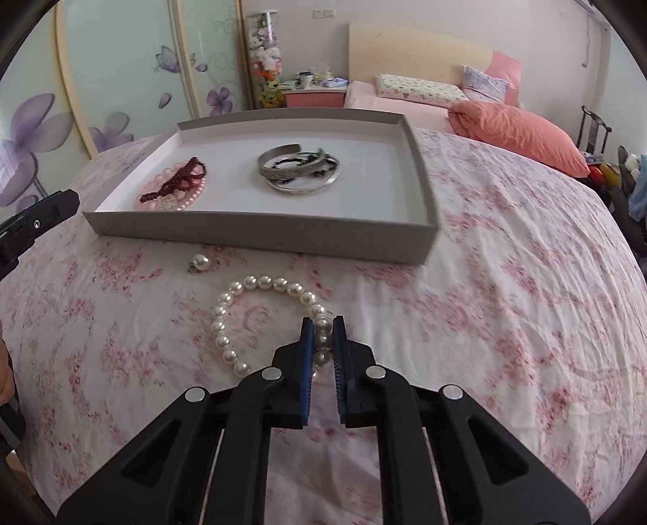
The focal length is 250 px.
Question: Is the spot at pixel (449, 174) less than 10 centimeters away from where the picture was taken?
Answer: nope

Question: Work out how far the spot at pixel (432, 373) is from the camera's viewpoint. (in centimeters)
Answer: 11.0 centimeters

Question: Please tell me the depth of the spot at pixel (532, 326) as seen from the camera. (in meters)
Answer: 0.118 meters

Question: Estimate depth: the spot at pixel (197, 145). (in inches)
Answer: 11.4 inches

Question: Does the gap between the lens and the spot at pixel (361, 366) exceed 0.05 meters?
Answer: yep

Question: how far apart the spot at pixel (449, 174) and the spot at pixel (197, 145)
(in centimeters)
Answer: 32.2 centimeters

